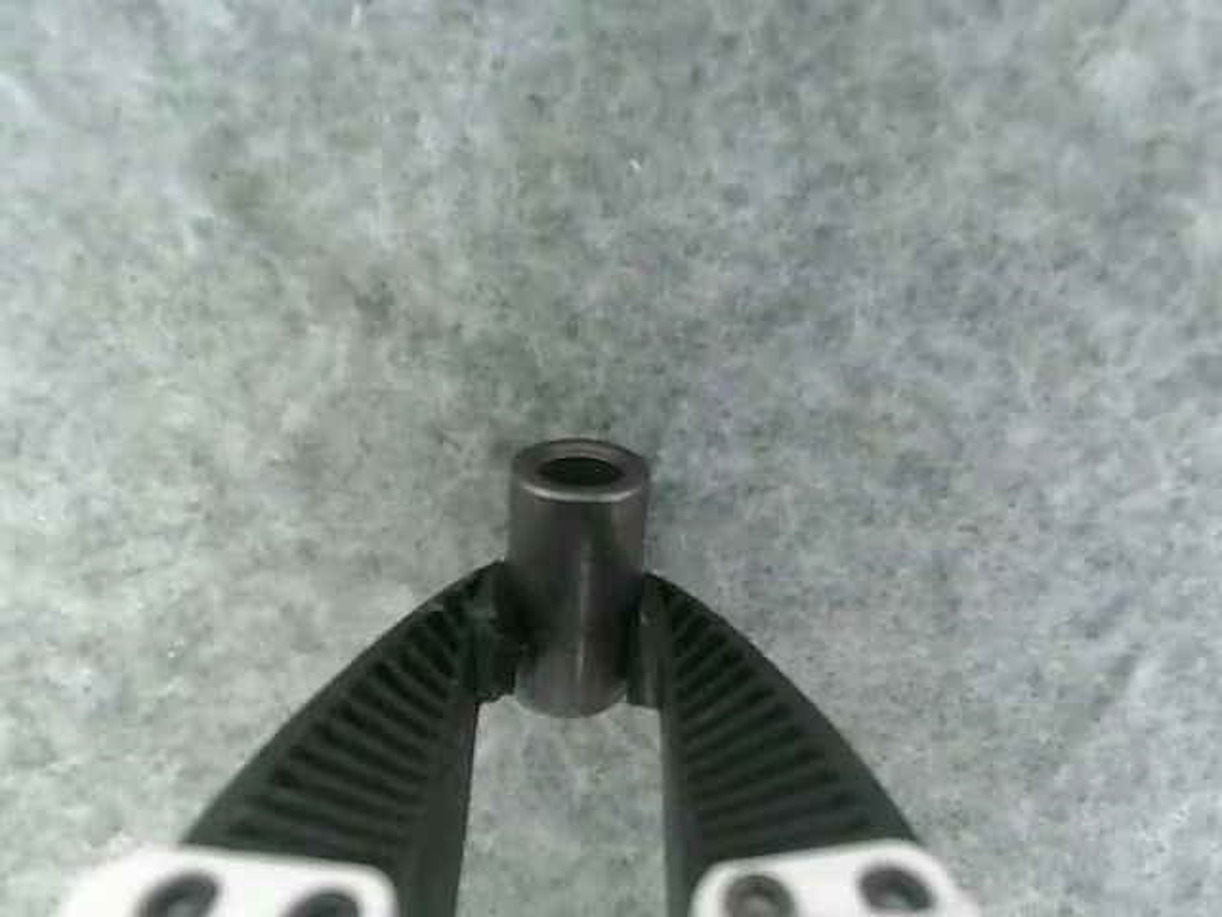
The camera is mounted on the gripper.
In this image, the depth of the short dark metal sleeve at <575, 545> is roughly 112 mm.
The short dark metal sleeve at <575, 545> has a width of 18 mm.
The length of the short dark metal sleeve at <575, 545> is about 41 mm.
